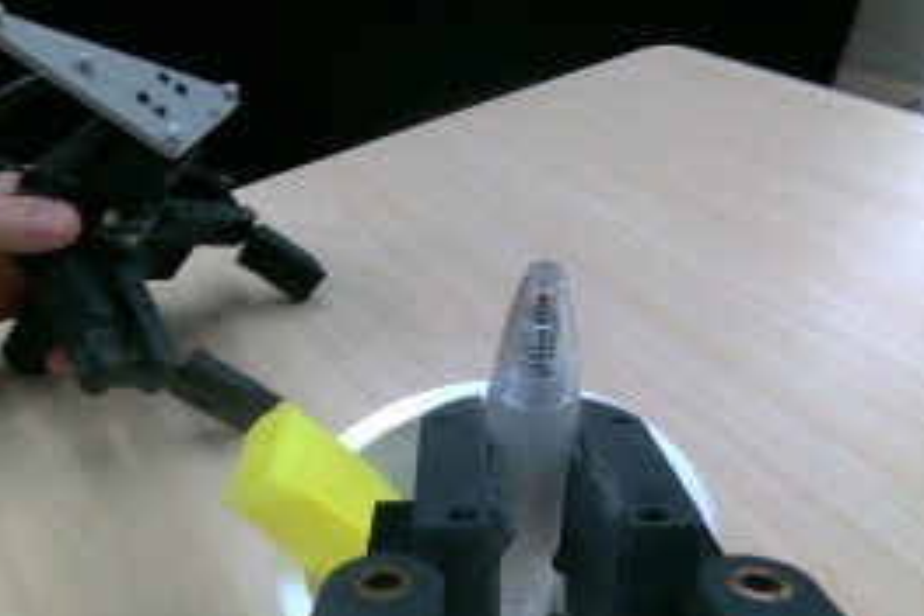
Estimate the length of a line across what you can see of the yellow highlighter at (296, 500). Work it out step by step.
Real size ≈ 2.1 cm
Edges: (263, 534), (345, 452)
Apparent size = √((345 - 263)² + (534 - 452)²) = 116 px
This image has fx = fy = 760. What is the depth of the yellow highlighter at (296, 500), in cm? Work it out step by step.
Distance from the camera = focal length × real size / apparent size = 760 × 2.1 / 116 = 13.8 cm
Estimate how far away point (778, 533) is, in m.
0.255
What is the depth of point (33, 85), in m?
0.293
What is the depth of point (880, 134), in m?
0.467
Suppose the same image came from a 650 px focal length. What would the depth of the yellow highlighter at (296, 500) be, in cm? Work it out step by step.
Distance from the camera = focal length × real size / apparent size = 650 × 2.1 / 116 = 11.8 cm
